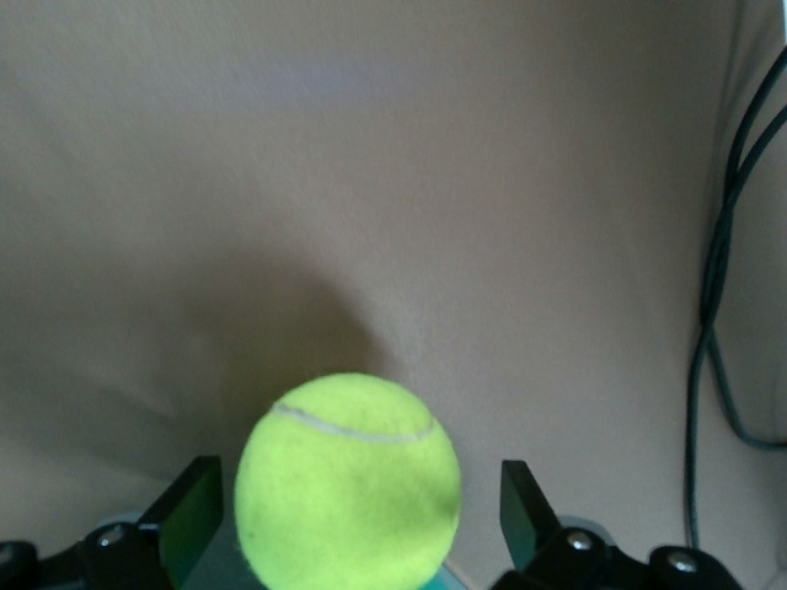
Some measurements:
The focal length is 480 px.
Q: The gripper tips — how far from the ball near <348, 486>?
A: 3.9 centimeters
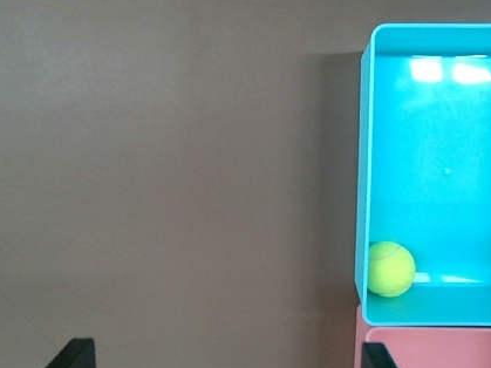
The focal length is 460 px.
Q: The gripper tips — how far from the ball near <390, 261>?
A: 40.8 centimeters
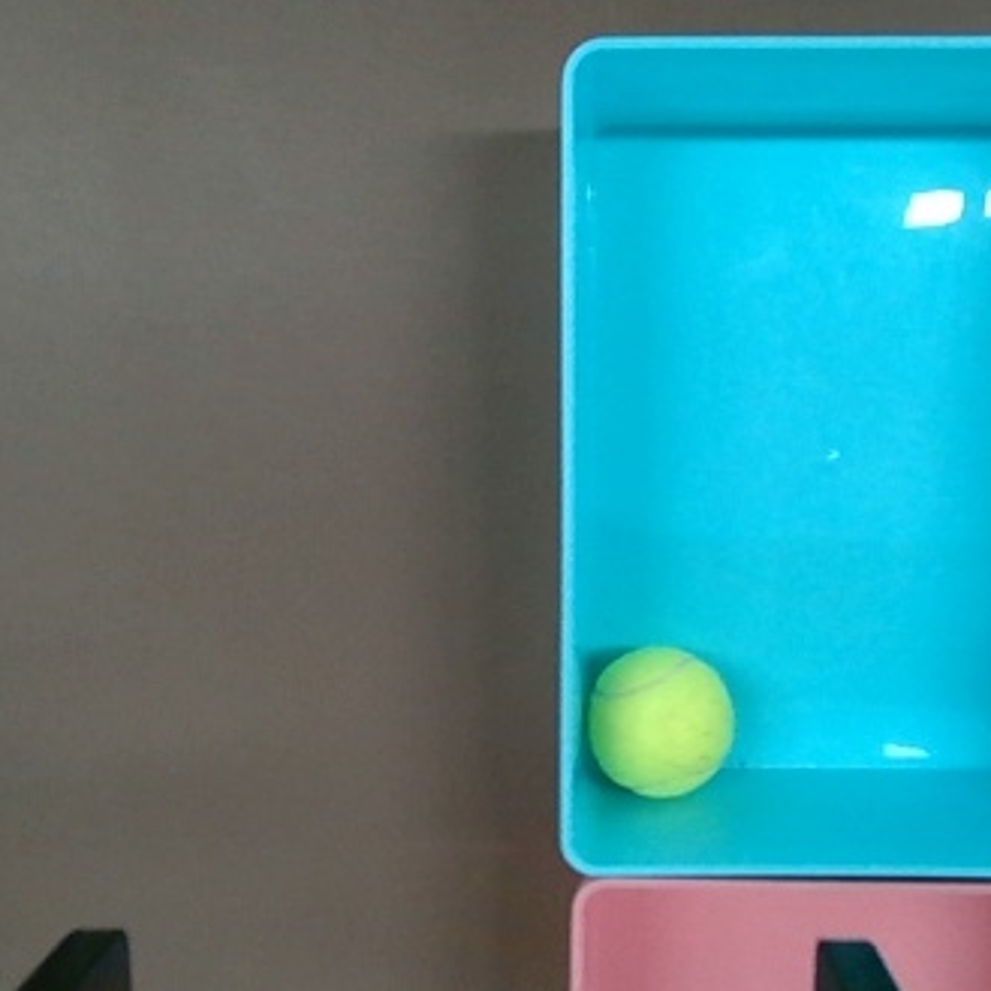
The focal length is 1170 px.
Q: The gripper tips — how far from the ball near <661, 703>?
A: 34.6 centimeters
